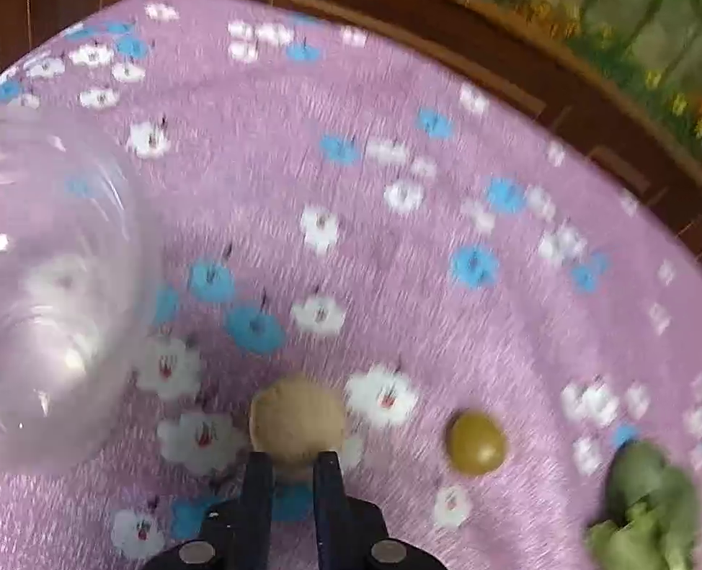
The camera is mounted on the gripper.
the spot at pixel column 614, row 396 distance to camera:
23 cm
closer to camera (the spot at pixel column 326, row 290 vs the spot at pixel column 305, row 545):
the spot at pixel column 305, row 545
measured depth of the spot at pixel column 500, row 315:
21 cm
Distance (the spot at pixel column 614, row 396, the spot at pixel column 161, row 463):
25 cm
